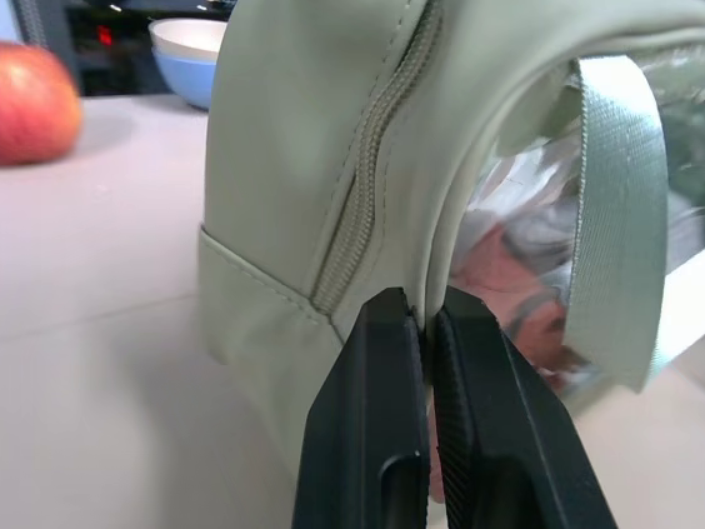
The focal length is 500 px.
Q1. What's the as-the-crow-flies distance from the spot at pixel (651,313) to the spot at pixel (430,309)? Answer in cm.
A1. 5.6

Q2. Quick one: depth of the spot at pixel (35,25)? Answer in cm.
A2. 62.6

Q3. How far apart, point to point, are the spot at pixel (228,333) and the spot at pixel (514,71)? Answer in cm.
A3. 11.4

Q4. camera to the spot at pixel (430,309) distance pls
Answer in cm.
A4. 8.8

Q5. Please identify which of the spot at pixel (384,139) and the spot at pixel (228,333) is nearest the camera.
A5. spot at pixel (384,139)

